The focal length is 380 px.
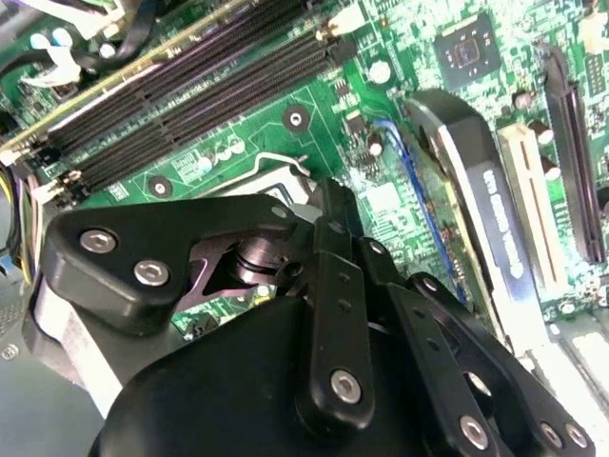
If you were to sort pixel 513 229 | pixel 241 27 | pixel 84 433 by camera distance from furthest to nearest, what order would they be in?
1. pixel 84 433
2. pixel 241 27
3. pixel 513 229

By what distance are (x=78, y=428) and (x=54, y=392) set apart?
0.064 feet

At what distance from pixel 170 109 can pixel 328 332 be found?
0.422ft

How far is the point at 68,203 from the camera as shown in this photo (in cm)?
18.2

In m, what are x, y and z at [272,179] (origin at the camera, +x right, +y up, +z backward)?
(-0.014, 0.022, -0.174)

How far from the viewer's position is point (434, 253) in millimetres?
194

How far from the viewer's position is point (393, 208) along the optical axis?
182 mm

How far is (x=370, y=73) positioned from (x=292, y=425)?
135mm

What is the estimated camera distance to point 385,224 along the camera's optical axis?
0.19m

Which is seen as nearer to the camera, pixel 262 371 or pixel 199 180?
pixel 262 371

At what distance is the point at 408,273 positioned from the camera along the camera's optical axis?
0.652ft

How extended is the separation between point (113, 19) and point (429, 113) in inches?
4.37

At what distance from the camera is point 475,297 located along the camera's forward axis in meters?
0.14

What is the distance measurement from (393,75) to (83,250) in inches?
5.14

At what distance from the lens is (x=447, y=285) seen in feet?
0.66

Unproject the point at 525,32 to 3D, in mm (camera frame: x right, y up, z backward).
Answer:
(84, 73, -141)

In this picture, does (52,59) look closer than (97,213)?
No

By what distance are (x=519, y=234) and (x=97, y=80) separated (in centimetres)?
17.3

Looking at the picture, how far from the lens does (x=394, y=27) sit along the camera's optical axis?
144mm

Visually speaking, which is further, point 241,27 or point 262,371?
point 241,27

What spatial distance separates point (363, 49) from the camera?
14.8 centimetres

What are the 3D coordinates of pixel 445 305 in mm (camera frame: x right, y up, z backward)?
(43, -24, -113)

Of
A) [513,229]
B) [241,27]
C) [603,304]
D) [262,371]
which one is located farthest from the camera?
[603,304]
